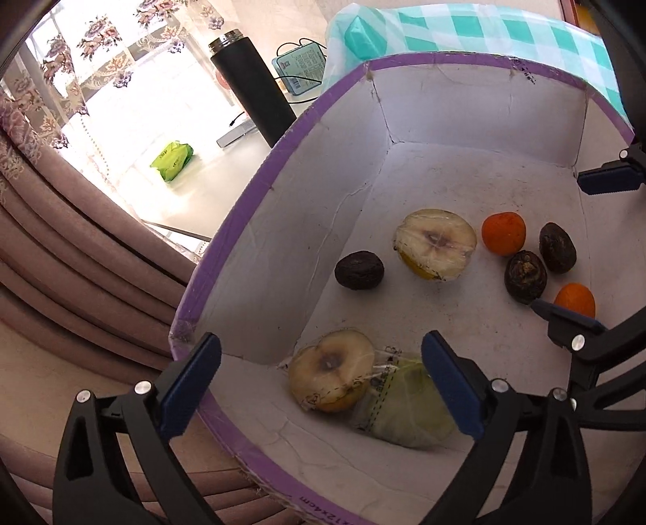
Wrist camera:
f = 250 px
**I need the actual distance from the point at column 266, row 225 to the point at column 363, row 316, not the on-screen one.
A: 14.8 centimeters
B: 10.4 centimeters
C: 21.2 centimeters**
B

**Is the camera closer to the point at column 194, row 236 than to the point at column 266, row 225?
A: No
B: Yes**
A

**For this image, is the point at column 282, row 243 less than 30 centimeters away from the camera?
A: Yes
B: No**
A

